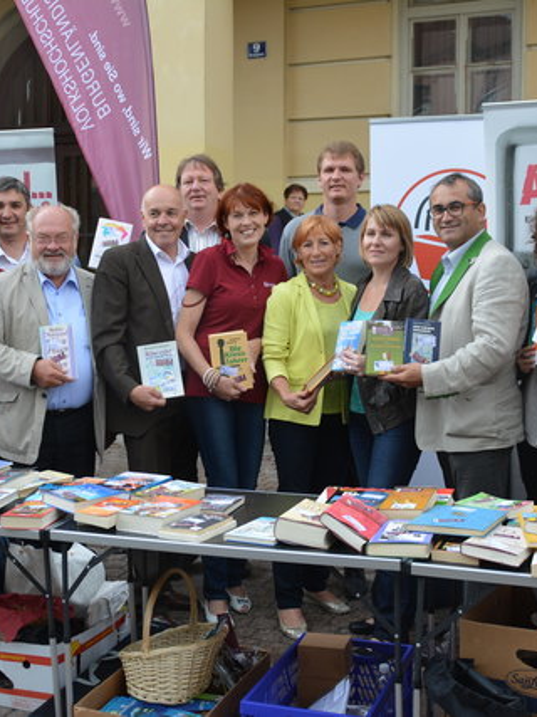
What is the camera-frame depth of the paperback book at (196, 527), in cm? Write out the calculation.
Opposite edges: (158, 537), (235, 519)
Physical size across the line of sight ≈ 24.7 cm
Apparent size = √((235 − 158)² + (537 − 519)²) = 79 px
Focal length ≈ 920 px
Depth = focal length × physical size / apparent size = 920 × 24.7 / 79 = 287.6 cm
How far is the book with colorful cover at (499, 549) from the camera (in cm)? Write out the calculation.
Opposite edges: (462, 542), (529, 555)
Physical size across the line of sight ≈ 18.7 cm
Apparent size = √((529 − 462)² + (555 − 542)²) = 68 px
Depth = focal length × physical size / apparent size = 920 × 18.7 / 68 = 253.0 cm
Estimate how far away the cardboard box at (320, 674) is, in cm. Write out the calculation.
Opposite edges: (310, 632), (310, 706)
Physical size across the line of sight ≈ 25.7 cm
Apparent size = 706 − 632 = 74 px
Depth = focal length × physical size / apparent size = 920 × 25.7 / 74 = 319.5 cm
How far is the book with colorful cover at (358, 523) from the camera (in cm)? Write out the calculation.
Opposite edges: (330, 503), (375, 536)
Physical size across the line of sight ≈ 16.5 cm
Apparent size = √((375 − 330)² + (536 − 503)²) = 56 px
Depth = focal length × physical size / apparent size = 920 × 16.5 / 56 = 271.1 cm
